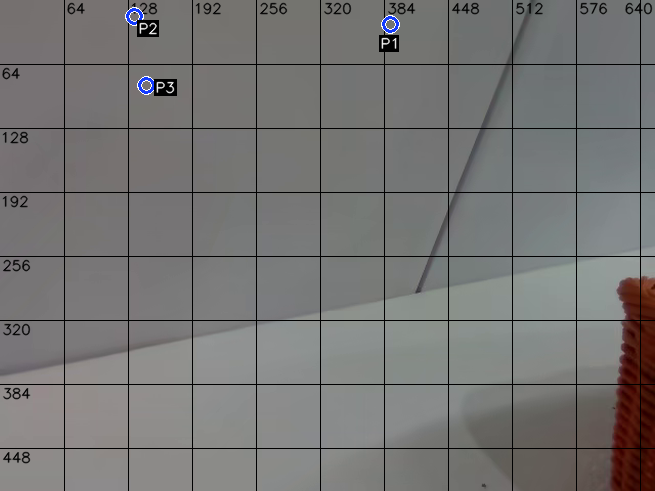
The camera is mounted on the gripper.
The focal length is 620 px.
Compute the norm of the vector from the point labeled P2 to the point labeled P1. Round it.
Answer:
roughly 4 in
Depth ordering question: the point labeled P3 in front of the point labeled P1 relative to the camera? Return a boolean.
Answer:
True
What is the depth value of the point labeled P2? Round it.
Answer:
I'd estimate 8 in.
